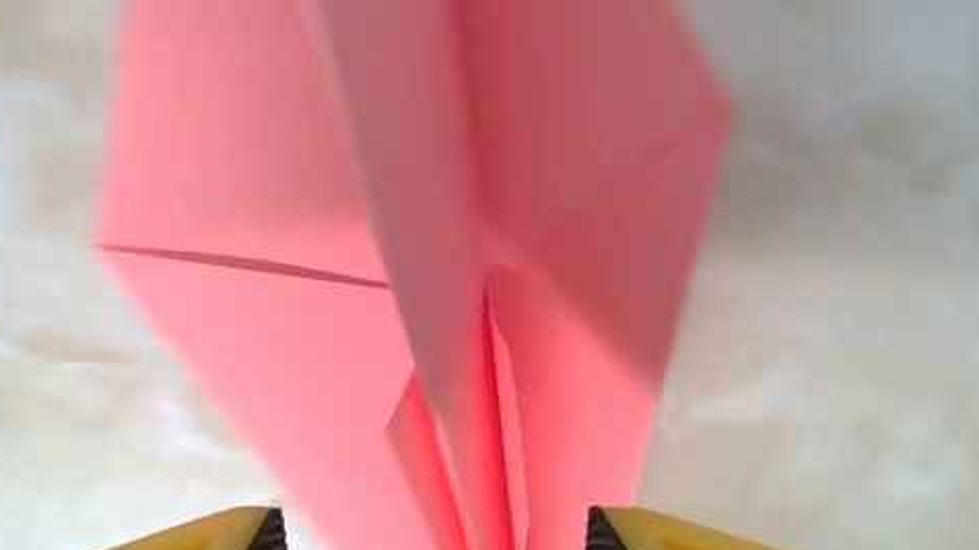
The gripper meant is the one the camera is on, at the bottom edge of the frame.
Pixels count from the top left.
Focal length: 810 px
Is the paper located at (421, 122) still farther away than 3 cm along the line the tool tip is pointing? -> Yep.
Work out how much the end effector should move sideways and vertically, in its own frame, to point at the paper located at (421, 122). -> 0.2 cm to the left, then 2.8 cm up.
